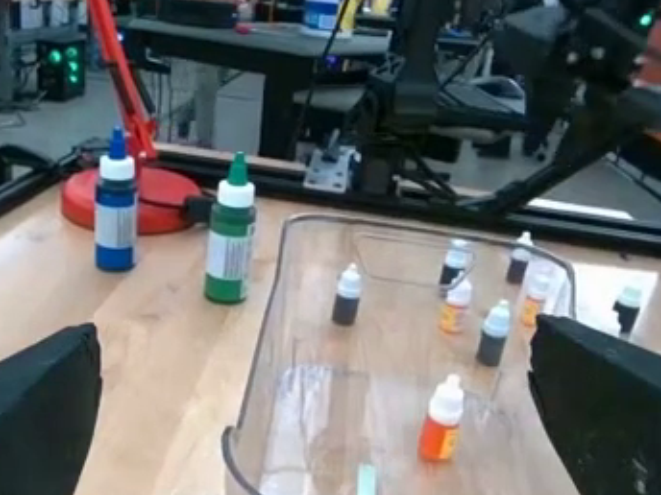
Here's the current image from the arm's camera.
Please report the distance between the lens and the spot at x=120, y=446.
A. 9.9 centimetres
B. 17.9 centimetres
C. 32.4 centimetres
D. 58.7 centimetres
C

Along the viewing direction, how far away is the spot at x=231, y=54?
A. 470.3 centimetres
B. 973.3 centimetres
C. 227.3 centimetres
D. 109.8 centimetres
D

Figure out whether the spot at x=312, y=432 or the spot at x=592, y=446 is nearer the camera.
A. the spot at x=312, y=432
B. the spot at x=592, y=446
B

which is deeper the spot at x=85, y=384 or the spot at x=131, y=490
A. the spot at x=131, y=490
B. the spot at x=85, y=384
A

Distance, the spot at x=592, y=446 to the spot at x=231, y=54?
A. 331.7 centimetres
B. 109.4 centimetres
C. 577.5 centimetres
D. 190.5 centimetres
B

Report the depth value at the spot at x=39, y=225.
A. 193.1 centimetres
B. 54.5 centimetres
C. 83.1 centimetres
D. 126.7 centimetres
B

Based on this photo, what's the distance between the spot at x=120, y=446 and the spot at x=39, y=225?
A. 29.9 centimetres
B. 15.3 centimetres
A

